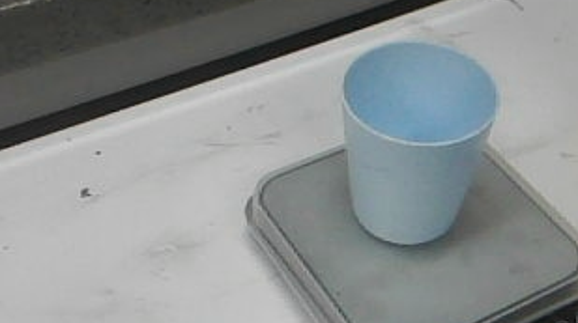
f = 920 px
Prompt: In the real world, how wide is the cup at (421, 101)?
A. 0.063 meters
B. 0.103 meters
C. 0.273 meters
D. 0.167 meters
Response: A

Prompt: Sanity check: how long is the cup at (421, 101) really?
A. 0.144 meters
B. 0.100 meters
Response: B

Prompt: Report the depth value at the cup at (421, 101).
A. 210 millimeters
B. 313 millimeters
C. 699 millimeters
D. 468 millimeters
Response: D

